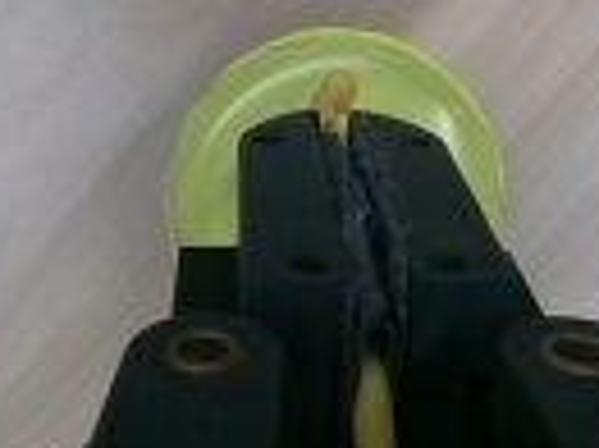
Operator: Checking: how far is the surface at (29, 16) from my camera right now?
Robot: 326 mm.
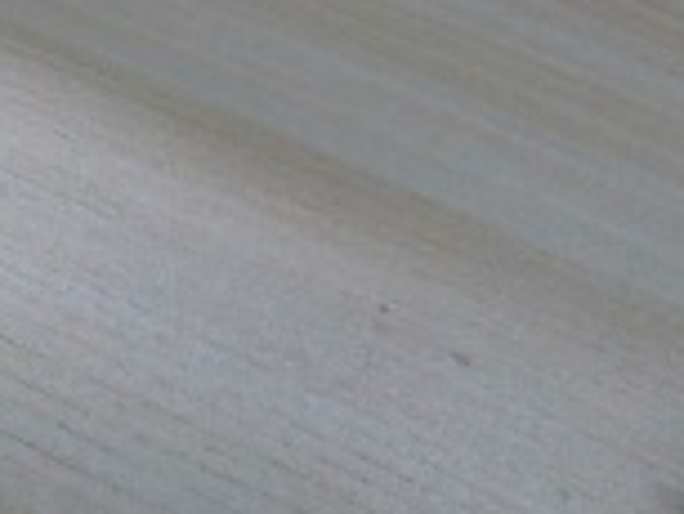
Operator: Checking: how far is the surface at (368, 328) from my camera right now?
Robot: 116 mm.
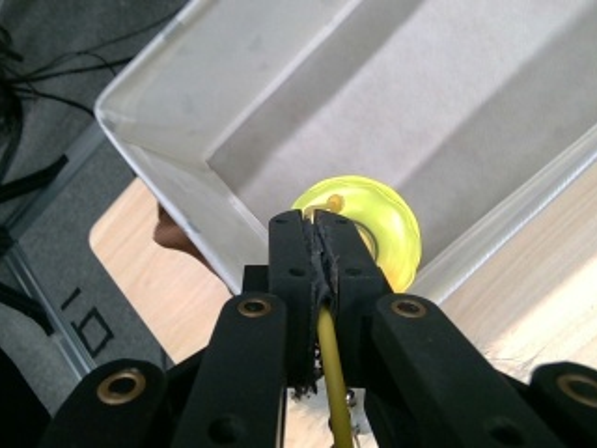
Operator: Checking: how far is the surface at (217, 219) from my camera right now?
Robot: 349 mm.
